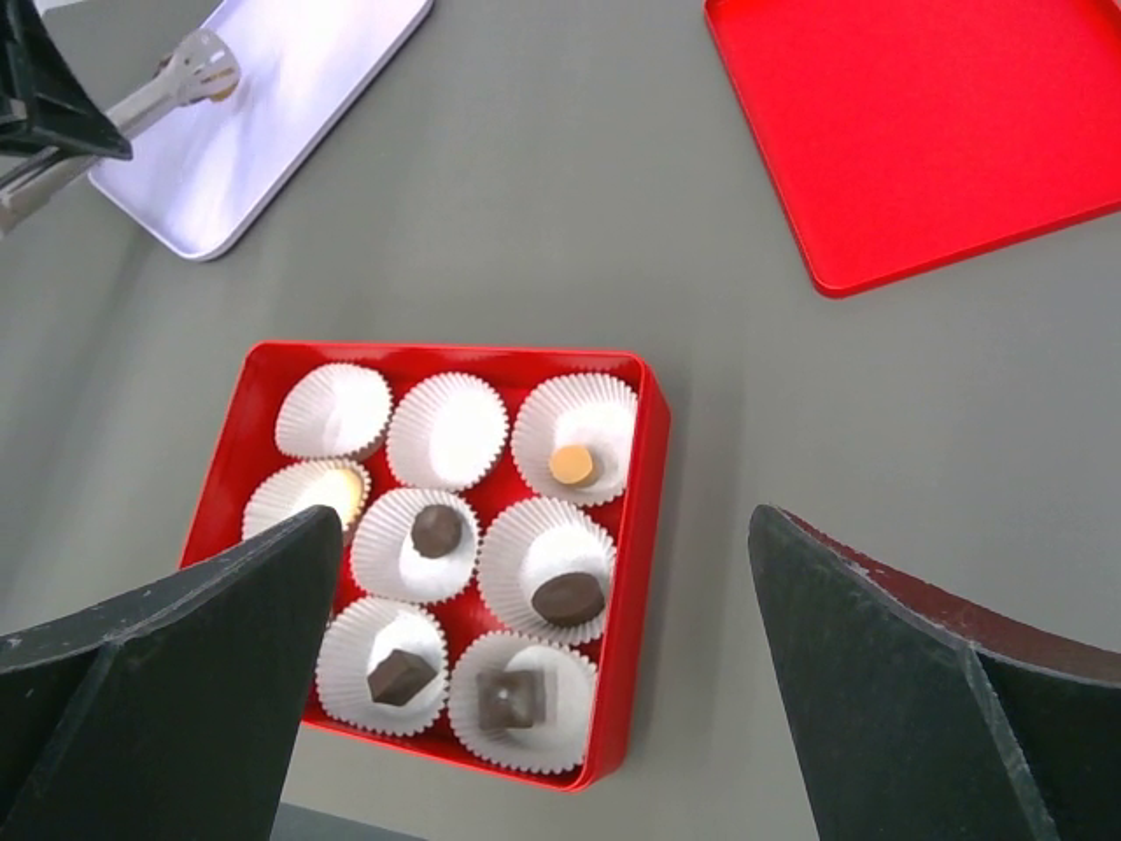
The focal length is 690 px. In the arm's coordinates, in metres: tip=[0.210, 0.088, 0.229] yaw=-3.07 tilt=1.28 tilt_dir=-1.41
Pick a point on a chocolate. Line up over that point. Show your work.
Chocolate: pixel (570, 600)
Spot straight below the gripper: (682, 627)
Error right in the image ≈ -0.053 m
Error up in the image ≈ 0.013 m
Image right, in the arm's axes = (cos(yaw), sin(yaw)) = (cos(-3.07), sin(-3.07)) = (-0.997, -0.072)
Image up, in the arm's axes = (-sin(yaw), cos(yaw)) = (0.072, -0.997)
Move = error right * image right + error up * image up = -0.053 * (-0.997, -0.072) + 0.013 * (0.072, -0.997) = (0.054, -0.009) m
Target = tip + move = (0.210, 0.088) + (0.054, -0.009) = (0.264, 0.079) m
Length of the move = sqrt(0.054^2 + (-0.009)^2) = 0.055 m
Lined up before moving (within 0.02 m)? 0.055 >= 0.02, so no
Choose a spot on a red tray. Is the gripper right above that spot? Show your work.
Red tray: pixel (247, 456)
Spot straight below the gripper: (682, 627)
Error right in the image ≈ -0.249 m
Error up in the image ≈ 0.103 m
Image right, in the arm's axes = (cos(yaw), sin(yaw)) = (cos(-3.07), sin(-3.07)) = (-0.997, -0.072)
Image up, in the arm's axes = (-sin(yaw), cos(yaw)) = (0.072, -0.997)
Move = error right * image right + error up * image up = -0.249 * (-0.997, -0.072) + 0.103 * (0.072, -0.997) = (0.256, -0.085) m
Target = tip + move = (0.210, 0.088) + (0.256, -0.085) = (0.466, 0.003) m
Length of the move = sqrt(0.256^2 + (-0.085)^2) = 0.270 m
Lined up (within 0.02 m)? 0.270 >= 0.02, so no
